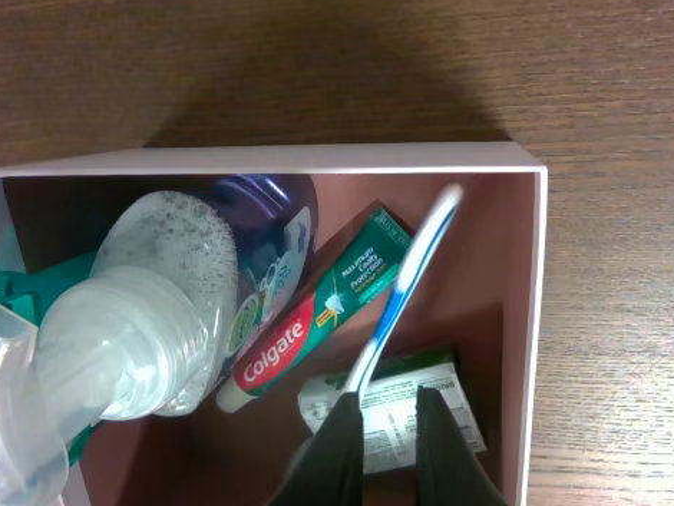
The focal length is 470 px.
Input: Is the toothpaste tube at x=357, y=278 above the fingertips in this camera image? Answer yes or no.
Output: yes
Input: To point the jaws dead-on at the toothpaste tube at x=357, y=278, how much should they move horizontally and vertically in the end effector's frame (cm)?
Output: left: 1.0 centimeters; down: 3.8 centimeters
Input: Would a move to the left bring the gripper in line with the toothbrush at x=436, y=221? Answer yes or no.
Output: no
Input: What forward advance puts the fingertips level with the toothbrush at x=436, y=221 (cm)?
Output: 13.7 centimeters
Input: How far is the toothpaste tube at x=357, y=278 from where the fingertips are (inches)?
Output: 5.3 inches
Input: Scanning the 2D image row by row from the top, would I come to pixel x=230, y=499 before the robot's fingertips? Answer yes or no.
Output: no
